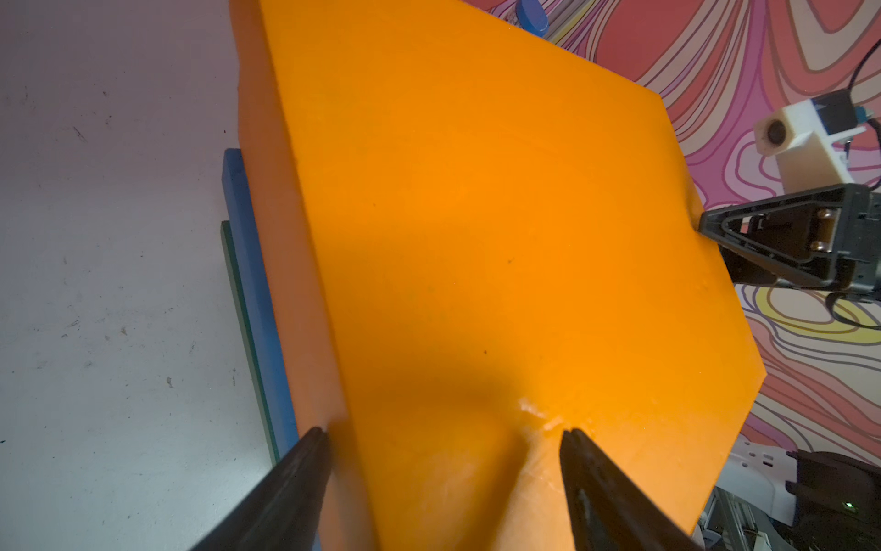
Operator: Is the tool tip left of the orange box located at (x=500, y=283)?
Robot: Yep.
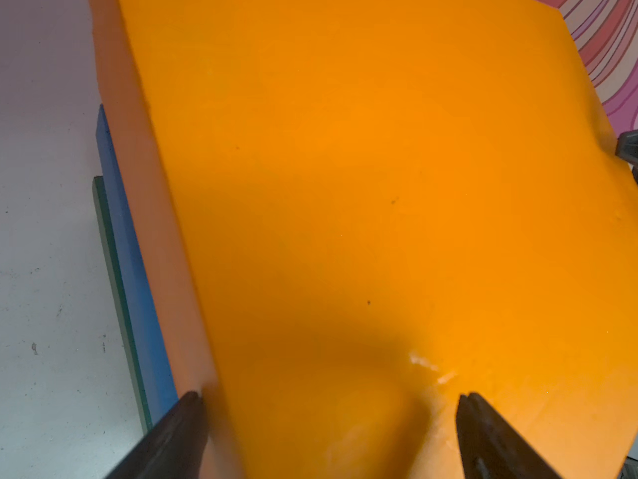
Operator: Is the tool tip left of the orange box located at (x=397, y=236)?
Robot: Yep.
